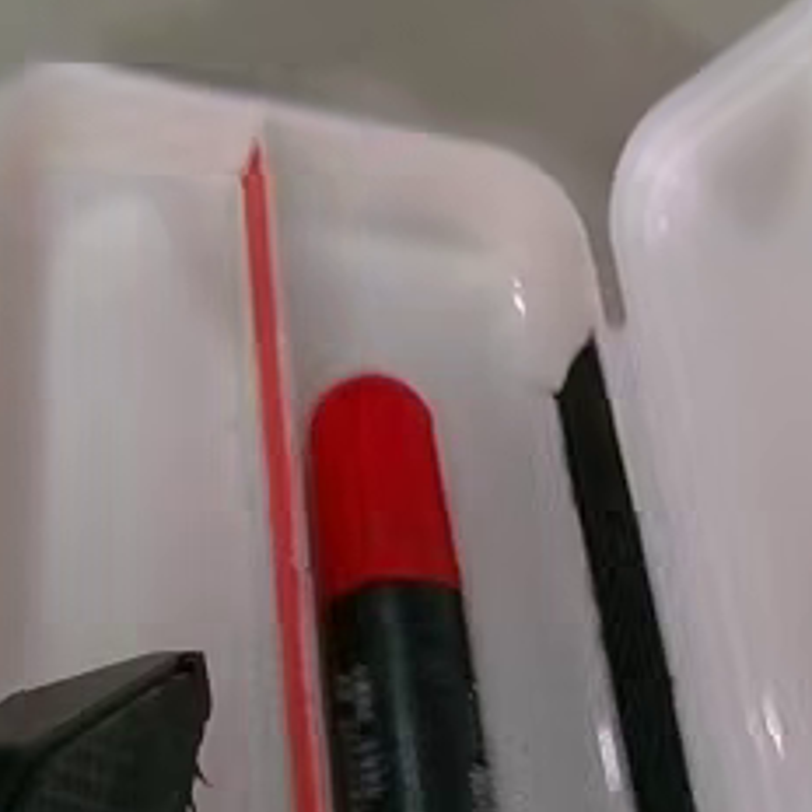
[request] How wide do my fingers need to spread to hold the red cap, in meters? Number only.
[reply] 0.016
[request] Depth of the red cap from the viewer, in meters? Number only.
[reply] 0.174
